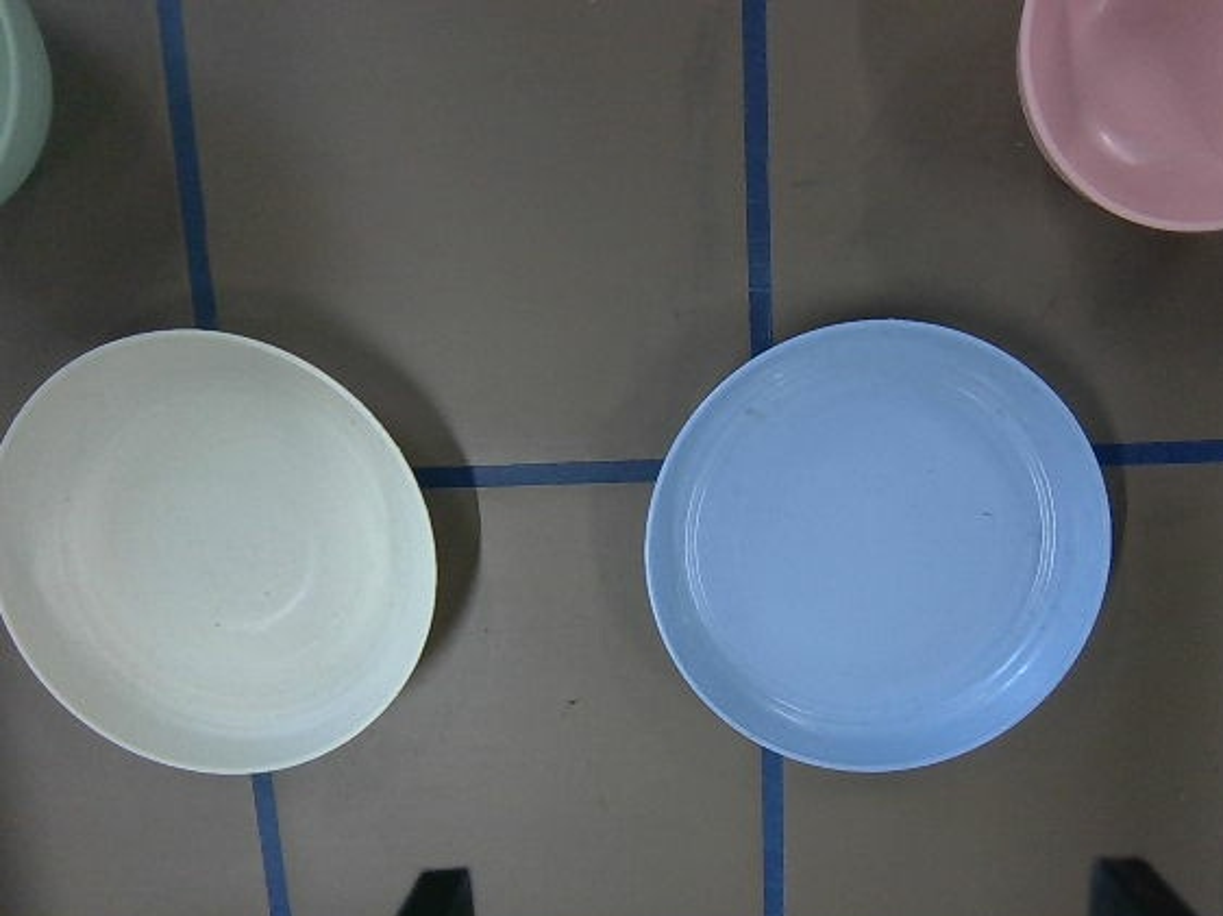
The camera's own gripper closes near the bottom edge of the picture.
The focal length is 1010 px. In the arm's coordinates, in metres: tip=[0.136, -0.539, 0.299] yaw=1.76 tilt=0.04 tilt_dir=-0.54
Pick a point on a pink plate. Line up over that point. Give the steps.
Pink plate: pixel (1191, 114)
Spot straight below the gripper: (746, 556)
Offset right in the picture: about 0.186 m
Offset up in the picture: about 0.183 m
Picture right, in the arm's axes = (cos(yaw), sin(yaw)) = (cos(1.76), sin(1.76)) = (-0.188, 0.982)
Picture up, in the arm's axes = (-sin(yaw), cos(yaw)) = (-0.982, -0.188)
Move = offset right * picture right + offset up * picture up = 0.186 * (-0.188, 0.982) + 0.183 * (-0.982, -0.188) = (-0.215, 0.148) m
Target = tip + move = (0.136, -0.539) + (-0.215, 0.148) = (-0.079, -0.391) m
Distance to move = sqrt((-0.215)^2 + 0.148^2) = 0.261 m
Lined up already (within 0.02 m)? 0.261 >= 0.02, so no
